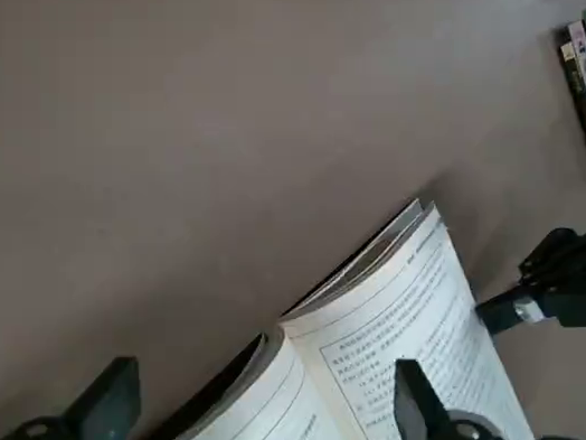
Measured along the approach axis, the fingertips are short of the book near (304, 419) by 2.3 inches.
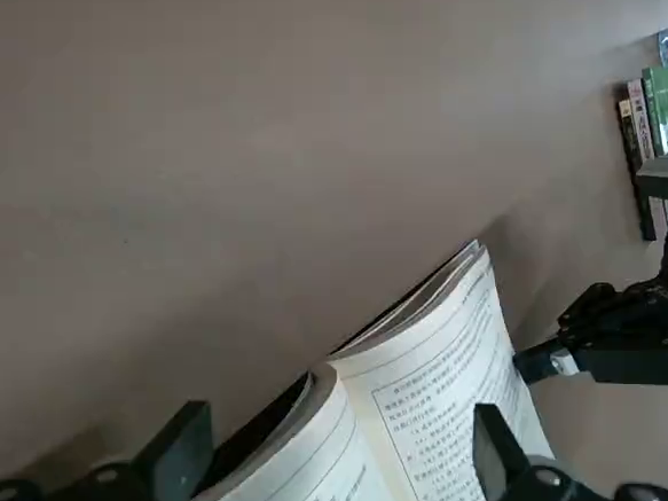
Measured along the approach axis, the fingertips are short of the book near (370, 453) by 2.3 inches.
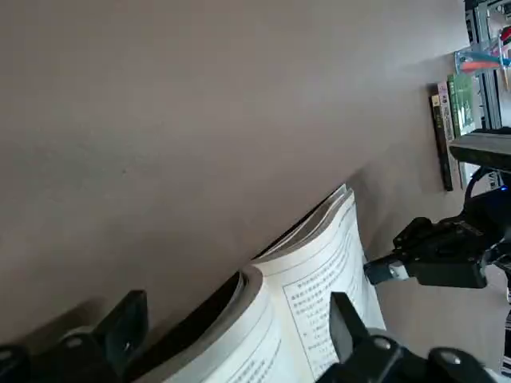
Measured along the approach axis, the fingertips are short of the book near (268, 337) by 1.2 inches.
